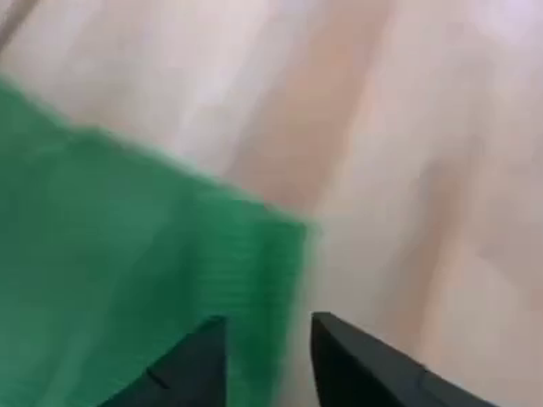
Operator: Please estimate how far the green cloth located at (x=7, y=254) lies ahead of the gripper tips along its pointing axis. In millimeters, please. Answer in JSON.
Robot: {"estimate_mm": 15}
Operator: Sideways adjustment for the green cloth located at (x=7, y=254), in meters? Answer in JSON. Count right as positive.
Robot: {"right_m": -0.067}
